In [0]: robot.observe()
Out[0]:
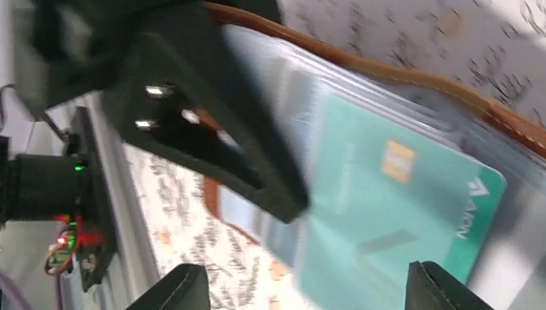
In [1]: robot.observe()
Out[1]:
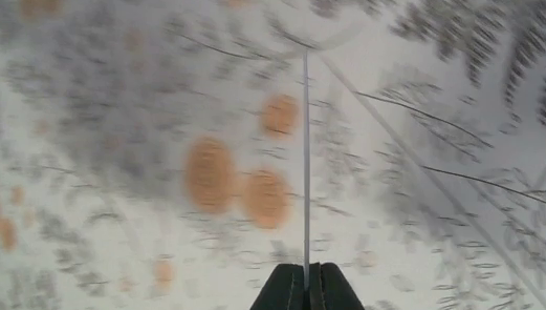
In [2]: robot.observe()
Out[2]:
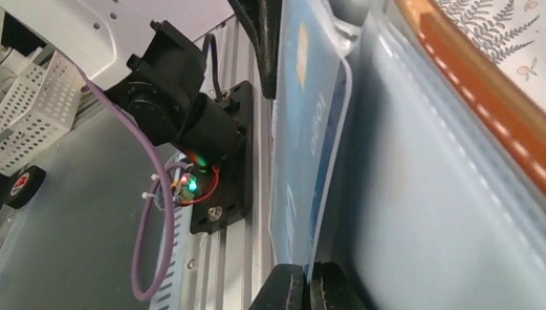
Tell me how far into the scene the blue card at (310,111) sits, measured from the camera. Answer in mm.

I'd estimate 91 mm.

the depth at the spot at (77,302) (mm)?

Depth: 513 mm.

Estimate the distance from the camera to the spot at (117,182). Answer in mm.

I'd estimate 623 mm.

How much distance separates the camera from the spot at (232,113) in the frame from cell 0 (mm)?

That's 140 mm.

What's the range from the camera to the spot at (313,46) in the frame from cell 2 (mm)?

Somewhere near 85 mm.

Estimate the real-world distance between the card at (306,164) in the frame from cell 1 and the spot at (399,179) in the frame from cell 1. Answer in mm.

Roughly 44 mm in a straight line.

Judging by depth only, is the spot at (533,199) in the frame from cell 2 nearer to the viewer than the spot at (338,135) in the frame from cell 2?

yes

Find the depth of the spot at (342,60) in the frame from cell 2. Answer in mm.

The spot at (342,60) in the frame from cell 2 sits about 74 mm away.

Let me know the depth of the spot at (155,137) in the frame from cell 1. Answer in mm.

Around 267 mm.

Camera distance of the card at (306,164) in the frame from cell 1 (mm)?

Depth: 197 mm.

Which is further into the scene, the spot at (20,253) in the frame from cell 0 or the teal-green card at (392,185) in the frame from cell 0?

That would be the spot at (20,253) in the frame from cell 0.

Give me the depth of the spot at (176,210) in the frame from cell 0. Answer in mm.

Roughly 318 mm.

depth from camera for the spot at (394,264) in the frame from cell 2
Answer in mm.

Depth: 81 mm.

